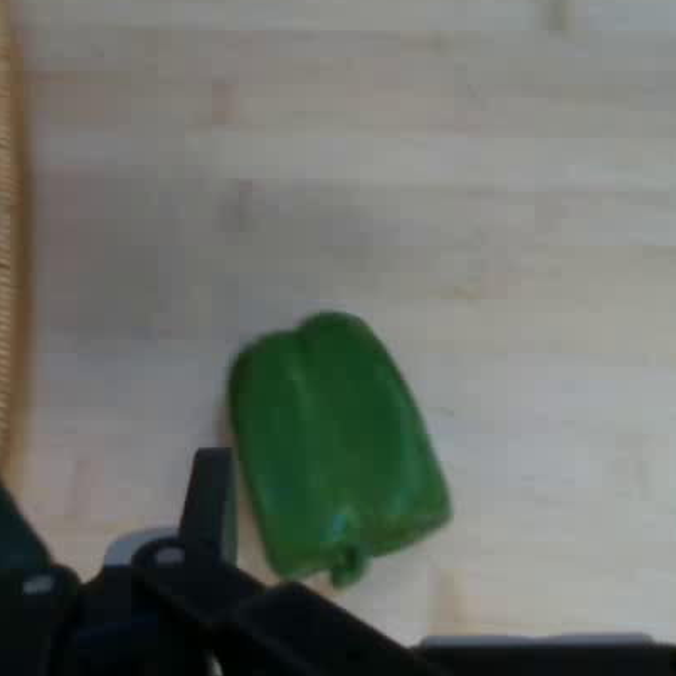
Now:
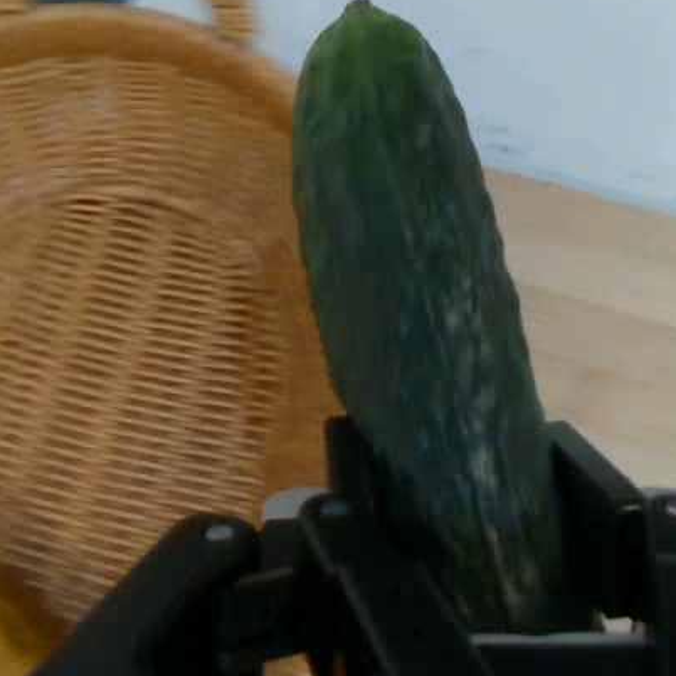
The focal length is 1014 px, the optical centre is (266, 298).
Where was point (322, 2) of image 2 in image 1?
out of view
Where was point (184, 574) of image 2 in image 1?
on the gripper
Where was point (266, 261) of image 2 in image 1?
out of view
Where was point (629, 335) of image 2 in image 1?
[248, 52]
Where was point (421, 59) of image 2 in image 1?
out of view
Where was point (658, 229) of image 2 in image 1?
out of view
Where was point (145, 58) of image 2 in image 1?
out of view
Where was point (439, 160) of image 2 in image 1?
out of view
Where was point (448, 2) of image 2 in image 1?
out of view
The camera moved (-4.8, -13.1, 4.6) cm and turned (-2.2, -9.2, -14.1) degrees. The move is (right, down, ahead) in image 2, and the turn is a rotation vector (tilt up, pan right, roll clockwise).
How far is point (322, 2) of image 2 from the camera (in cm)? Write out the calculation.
Match in image 1: out of view, so can't triangulate
Depth by eye ≈ 48.5 cm
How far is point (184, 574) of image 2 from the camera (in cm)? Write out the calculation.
Match in image 1: it moves with the camera, so can't triangulate
Depth by eye ≈ 12.4 cm
